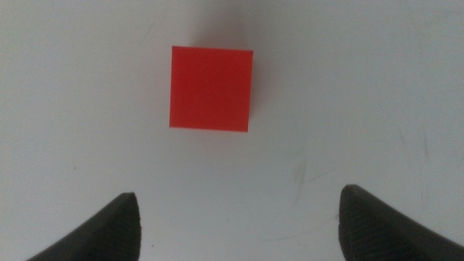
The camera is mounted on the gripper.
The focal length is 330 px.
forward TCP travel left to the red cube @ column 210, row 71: 93 millimetres
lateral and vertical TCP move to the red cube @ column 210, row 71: left: 17 millimetres; up: 32 millimetres
